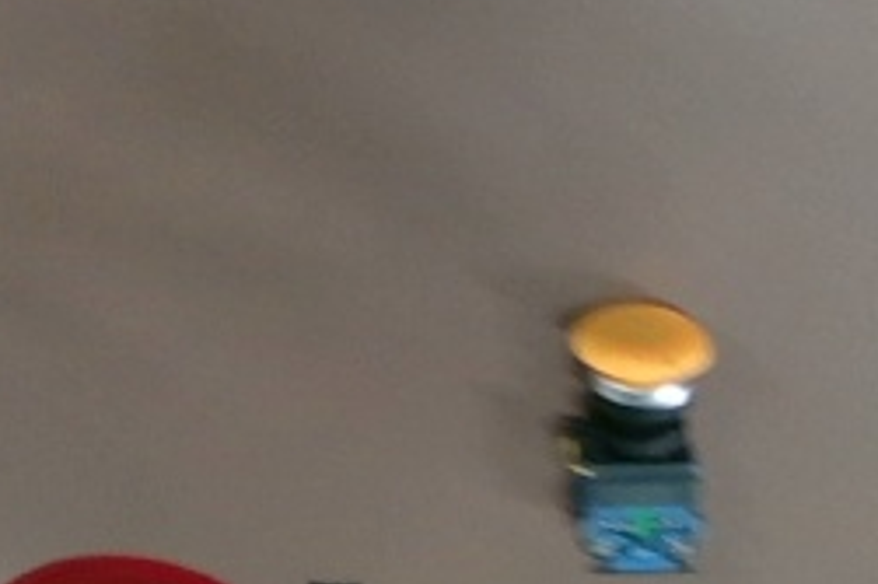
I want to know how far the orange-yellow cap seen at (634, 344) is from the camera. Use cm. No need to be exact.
41 centimetres.
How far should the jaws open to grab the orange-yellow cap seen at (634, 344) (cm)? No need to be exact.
4 centimetres.
